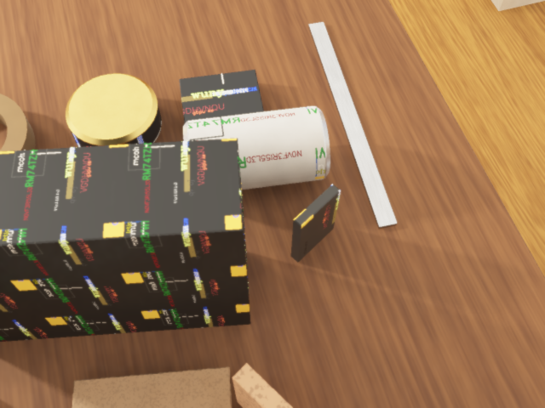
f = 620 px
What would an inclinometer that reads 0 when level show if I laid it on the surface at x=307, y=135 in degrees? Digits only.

22

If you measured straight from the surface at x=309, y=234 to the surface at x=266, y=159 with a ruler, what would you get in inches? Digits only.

3

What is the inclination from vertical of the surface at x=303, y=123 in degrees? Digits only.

89

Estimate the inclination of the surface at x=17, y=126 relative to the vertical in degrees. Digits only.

90

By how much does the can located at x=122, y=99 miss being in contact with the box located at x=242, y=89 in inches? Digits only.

1

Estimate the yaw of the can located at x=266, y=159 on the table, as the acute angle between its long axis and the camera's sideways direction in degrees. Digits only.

9

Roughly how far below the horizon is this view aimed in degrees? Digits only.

60

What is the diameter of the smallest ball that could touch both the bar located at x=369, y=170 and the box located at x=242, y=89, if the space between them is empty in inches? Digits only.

3

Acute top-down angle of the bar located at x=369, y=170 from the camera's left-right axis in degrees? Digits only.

77

